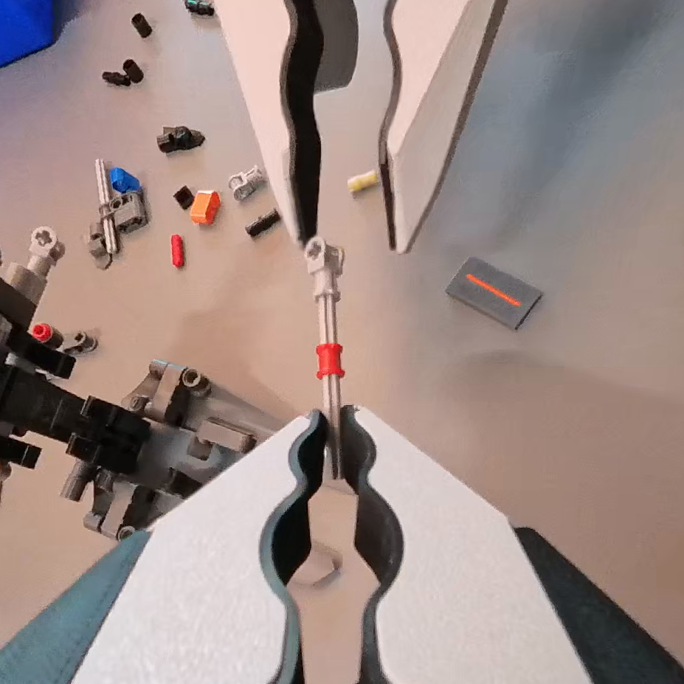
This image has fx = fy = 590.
<question>please estimate depth for the spot at pixel (588, 392)
Round it. Spell it out.</question>
<answer>twenty-one centimetres</answer>
<question>Along the viewing direction, how far away is the spot at pixel (275, 89)? Round it. Spell it out.</question>
<answer>sixteen centimetres</answer>
<question>Relative to the spot at pixel (584, 657), how far back does the spot at pixel (654, 259) sit? Round it. Spell it out.</question>
<answer>fifteen centimetres</answer>
<question>Of the spot at pixel (401, 551) and the spot at pixel (584, 478), is the latter farther from the camera?</question>
<answer>yes</answer>
<question>How far is the spot at pixel (401, 551) located from the spot at pixel (584, 657)? Round it. Spell it out.</question>
<answer>three centimetres</answer>
<question>How far apart, point to point, are the spot at pixel (654, 259) and the spot at pixel (316, 367)? Round it. Spell it out.</question>
<answer>thirteen centimetres</answer>
<question>I want to know how far the spot at pixel (588, 392) is from the spot at pixel (275, 89). Round it. Spell it out.</question>
<answer>thirteen centimetres</answer>
